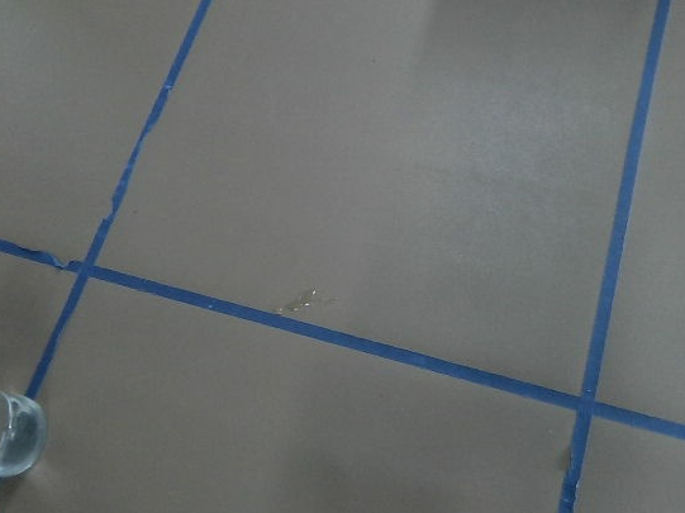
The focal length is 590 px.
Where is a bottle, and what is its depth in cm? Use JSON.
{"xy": [6, 427], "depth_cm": 40.7}
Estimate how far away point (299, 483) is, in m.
0.415
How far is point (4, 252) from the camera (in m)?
0.491
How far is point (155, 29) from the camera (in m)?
0.546
